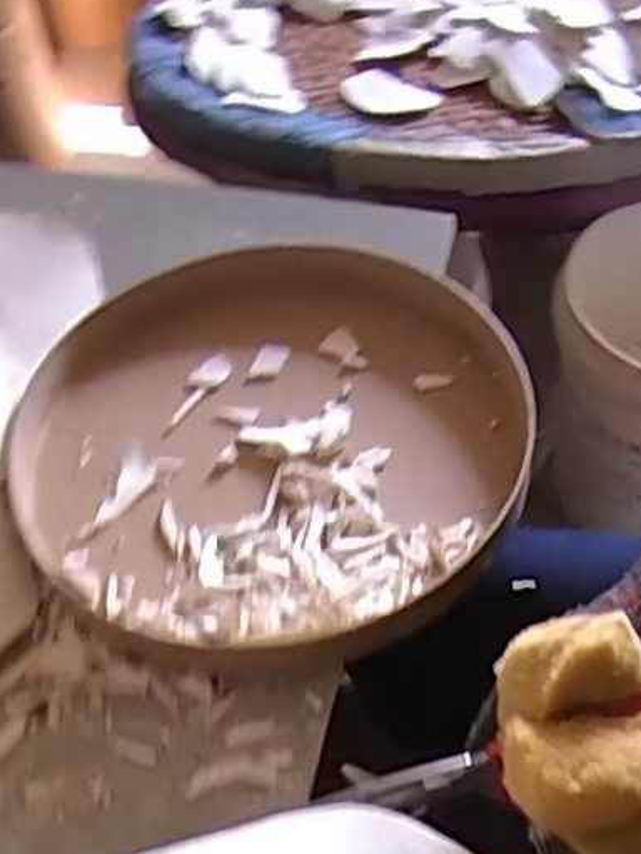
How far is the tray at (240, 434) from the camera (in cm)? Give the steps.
Edges: (4, 460), (531, 460)
Physical size ≈ 32.2 cm
Size in the image = 531 - 4 = 527 px
Focal length ≈ 930 px
Distance = focal length × physical size / size in the image = 930 × 32.2 / 527 = 56.8 cm
